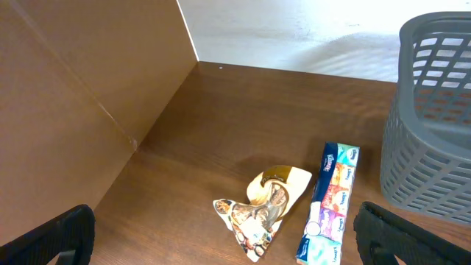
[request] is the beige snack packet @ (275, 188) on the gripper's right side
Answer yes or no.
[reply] Yes
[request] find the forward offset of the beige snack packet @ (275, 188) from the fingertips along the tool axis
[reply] 34.4 centimetres
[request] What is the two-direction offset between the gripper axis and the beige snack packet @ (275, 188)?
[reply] 8.6 centimetres right, 26.6 centimetres down
